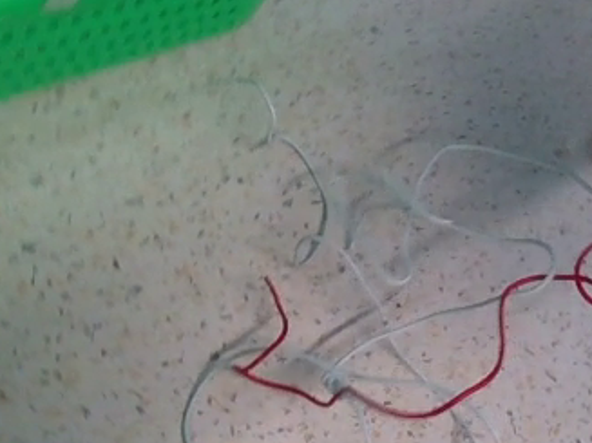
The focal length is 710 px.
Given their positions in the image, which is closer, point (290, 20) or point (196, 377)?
point (196, 377)

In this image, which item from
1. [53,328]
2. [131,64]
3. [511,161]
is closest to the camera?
[53,328]

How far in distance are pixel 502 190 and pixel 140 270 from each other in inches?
6.58

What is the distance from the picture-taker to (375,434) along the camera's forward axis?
0.256m

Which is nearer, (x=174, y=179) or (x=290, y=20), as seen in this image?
(x=174, y=179)

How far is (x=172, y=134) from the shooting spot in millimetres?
290

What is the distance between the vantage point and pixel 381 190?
1.000ft

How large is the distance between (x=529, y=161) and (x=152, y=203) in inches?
7.07

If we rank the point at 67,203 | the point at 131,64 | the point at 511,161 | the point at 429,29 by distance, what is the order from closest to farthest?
the point at 67,203
the point at 131,64
the point at 511,161
the point at 429,29

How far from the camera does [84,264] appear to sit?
25.8 centimetres

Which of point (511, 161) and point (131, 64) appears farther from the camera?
point (511, 161)

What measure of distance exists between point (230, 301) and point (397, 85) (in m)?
0.136

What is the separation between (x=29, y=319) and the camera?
24.5 cm

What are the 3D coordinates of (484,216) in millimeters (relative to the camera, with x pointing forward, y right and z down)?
(314, 86, -2)

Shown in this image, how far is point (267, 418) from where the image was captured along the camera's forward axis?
249 mm

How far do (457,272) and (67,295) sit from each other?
153 mm

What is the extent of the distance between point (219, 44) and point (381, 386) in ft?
0.533

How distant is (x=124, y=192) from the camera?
0.897 ft

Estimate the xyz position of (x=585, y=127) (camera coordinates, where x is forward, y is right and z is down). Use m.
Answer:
(0.357, 0.152, -0.050)

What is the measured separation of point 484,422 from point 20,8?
0.211m

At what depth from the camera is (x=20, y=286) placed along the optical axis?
9.80 inches

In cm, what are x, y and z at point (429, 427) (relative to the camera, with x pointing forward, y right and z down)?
(26.3, 5.1, 7.9)

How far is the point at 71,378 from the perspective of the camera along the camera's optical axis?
0.240 metres
